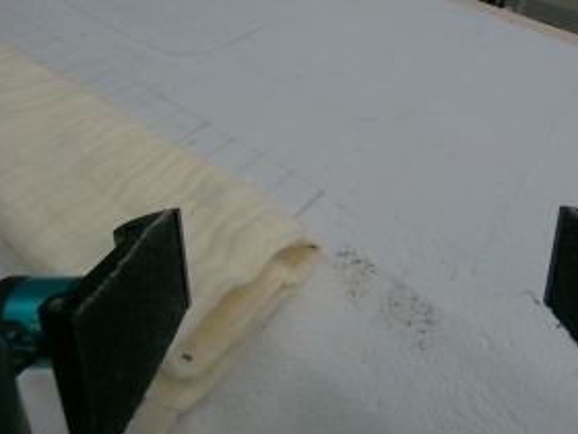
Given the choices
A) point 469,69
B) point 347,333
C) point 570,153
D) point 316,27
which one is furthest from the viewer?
point 316,27

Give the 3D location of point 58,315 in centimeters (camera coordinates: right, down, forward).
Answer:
(-3.1, 1.3, 6.3)

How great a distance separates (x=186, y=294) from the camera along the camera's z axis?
10.7 centimetres

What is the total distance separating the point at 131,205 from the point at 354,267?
9.0 centimetres

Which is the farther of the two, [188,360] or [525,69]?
[525,69]

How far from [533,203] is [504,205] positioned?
0.016 metres

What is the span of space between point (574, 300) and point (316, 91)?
8.24 inches

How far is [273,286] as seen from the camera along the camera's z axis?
6.18 inches

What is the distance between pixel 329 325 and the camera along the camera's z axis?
0.548 ft

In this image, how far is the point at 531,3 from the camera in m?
1.999

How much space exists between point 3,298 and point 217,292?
0.223 feet

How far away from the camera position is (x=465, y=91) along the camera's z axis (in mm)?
278

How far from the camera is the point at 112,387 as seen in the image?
0.234 ft

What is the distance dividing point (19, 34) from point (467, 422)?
13.33 inches

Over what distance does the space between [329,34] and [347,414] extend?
264 mm

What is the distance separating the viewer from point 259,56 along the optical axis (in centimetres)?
29.6

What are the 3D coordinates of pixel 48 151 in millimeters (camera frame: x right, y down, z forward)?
(-99, -27, 192)

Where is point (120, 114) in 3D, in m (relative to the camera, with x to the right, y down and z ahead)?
(-0.076, -0.046, 0.209)

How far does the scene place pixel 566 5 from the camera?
2.008 meters

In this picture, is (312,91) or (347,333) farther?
(312,91)

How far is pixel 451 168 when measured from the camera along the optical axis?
0.229 m

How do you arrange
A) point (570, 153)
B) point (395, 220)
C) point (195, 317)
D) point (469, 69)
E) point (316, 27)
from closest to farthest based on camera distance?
point (195, 317)
point (395, 220)
point (570, 153)
point (469, 69)
point (316, 27)

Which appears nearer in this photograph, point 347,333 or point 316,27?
point 347,333
